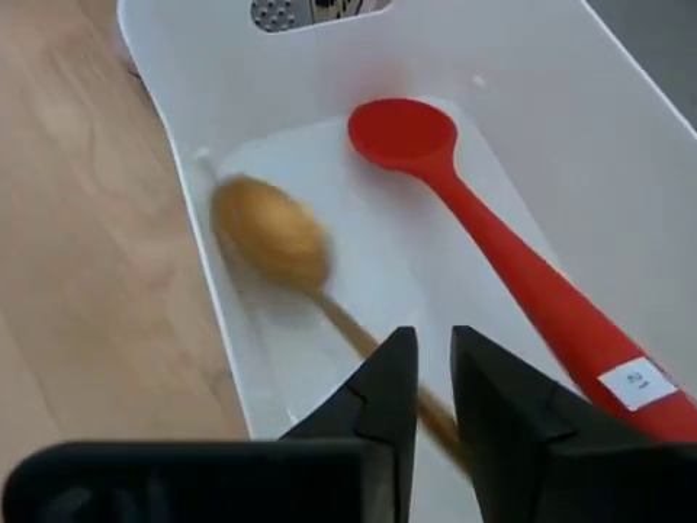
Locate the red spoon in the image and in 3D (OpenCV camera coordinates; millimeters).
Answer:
(523,276), at (48, 4, 124)

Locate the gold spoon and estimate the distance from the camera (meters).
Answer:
[272,233], 0.169 meters

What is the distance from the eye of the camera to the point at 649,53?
1.44 m

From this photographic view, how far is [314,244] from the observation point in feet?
0.57

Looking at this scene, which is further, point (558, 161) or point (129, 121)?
point (129, 121)

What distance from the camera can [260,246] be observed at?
17.0cm

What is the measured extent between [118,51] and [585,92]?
228 millimetres

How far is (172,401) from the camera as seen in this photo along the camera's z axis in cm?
17.2

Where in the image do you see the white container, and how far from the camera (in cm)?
(674, 160), 12.7 cm

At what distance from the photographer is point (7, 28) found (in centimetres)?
25.9

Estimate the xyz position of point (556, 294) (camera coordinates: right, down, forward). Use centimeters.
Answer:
(5.3, 0.8, 11.6)

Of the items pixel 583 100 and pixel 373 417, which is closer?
pixel 373 417

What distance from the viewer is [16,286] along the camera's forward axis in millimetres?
194

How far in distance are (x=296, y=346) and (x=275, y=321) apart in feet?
0.04

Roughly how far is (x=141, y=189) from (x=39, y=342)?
0.07m

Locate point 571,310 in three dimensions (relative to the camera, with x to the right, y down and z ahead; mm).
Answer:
(55, 12, 110)

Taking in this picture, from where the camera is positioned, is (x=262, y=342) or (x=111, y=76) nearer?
(x=262, y=342)

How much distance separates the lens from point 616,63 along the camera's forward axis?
0.14 m

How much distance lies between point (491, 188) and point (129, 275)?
15.4 centimetres

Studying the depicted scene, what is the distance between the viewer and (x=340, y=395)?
0.07 metres
